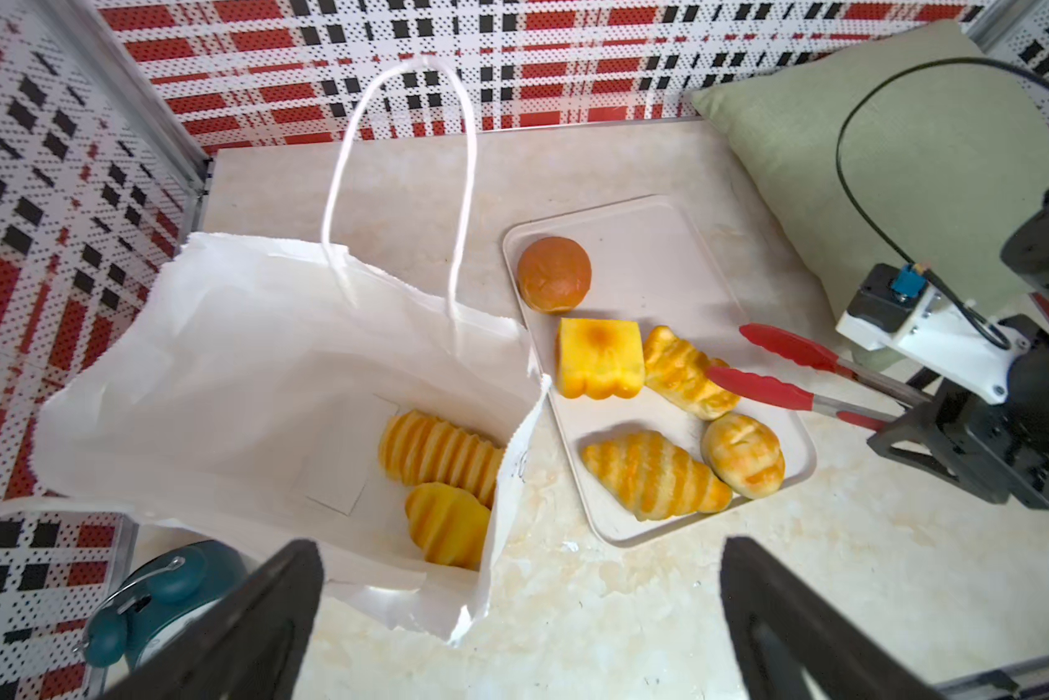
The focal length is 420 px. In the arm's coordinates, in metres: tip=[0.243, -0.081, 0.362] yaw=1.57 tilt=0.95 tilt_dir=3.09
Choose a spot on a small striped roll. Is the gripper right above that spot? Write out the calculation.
Small striped roll: at (745, 456)
Going straight down, the gripper lands at: (495, 558)
Gap right in the image ≈ 0.245 m
Gap up in the image ≈ 0.082 m
Image right, in the arm's axes = (cos(yaw), sin(yaw)) = (cos(1.57), sin(1.57)) = (0.001, 1.000)
Image up, in the arm's axes = (-sin(yaw), cos(yaw)) = (-1.000, 0.001)
Move = gap right · image right + gap up · image up = 0.245 · (0.001, 1.000) + 0.082 · (-1.000, 0.001) = (-0.082, 0.245) m
Target = tip + move = (0.243, -0.081) + (-0.082, 0.245) = (0.161, 0.164) m
Distance to move = √((-0.082)² + 0.245²) = 0.258 m
Lined up (within 0.02 m)? 0.258 ≥ 0.02, so no
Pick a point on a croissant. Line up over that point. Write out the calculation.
Croissant: at (650, 477)
Going straight down, the gripper lands at: (495, 558)
Gap right in the image ≈ 0.146 m
Gap up in the image ≈ 0.063 m
Image right, in the arm's axes = (cos(yaw), sin(yaw)) = (cos(1.57), sin(1.57)) = (0.001, 1.000)
Image up, in the arm's axes = (-sin(yaw), cos(yaw)) = (-1.000, 0.001)
Move = gap right · image right + gap up · image up = 0.146 · (0.001, 1.000) + 0.063 · (-1.000, 0.001) = (-0.063, 0.146) m
Target = tip + move = (0.243, -0.081) + (-0.063, 0.146) = (0.180, 0.065) m
Distance to move = √((-0.063)² + 0.146²) = 0.159 m
Lined up to begin with (within 0.02 m)? 0.159 ≥ 0.02, so no
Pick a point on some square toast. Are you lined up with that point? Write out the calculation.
Square toast: at (597, 358)
Going straight down, the gripper lands at: (495, 558)
Gap right in the image ≈ 0.106 m
Gap up in the image ≈ 0.176 m
Image right, in the arm's axes = (cos(yaw), sin(yaw)) = (cos(1.57), sin(1.57)) = (0.001, 1.000)
Image up, in the arm's axes = (-sin(yaw), cos(yaw)) = (-1.000, 0.001)
Move = gap right · image right + gap up · image up = 0.106 · (0.001, 1.000) + 0.176 · (-1.000, 0.001) = (-0.176, 0.106) m
Target = tip + move = (0.243, -0.081) + (-0.176, 0.106) = (0.067, 0.025) m
Distance to move = √((-0.176)² + 0.106²) = 0.205 m
Lined up (within 0.02 m)? 0.205 ≥ 0.02, so no
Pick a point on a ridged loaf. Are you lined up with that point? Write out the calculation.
Ridged loaf: at (438, 456)
Going straight down, the gripper lands at: (495, 558)
Gap right in the image ≈ -0.058 m
Gap up in the image ≈ 0.082 m
Image right, in the arm's axes = (cos(yaw), sin(yaw)) = (cos(1.57), sin(1.57)) = (0.001, 1.000)
Image up, in the arm's axes = (-sin(yaw), cos(yaw)) = (-1.000, 0.001)
Move = gap right · image right + gap up · image up = -0.058 · (0.001, 1.000) + 0.082 · (-1.000, 0.001) = (-0.082, -0.058) m
Target = tip + move = (0.243, -0.081) + (-0.082, -0.058) = (0.161, -0.139) m
Distance to move = √((-0.082)² + (-0.058)²) = 0.100 m
Lined up (within 0.02 m)? 0.100 ≥ 0.02, so no
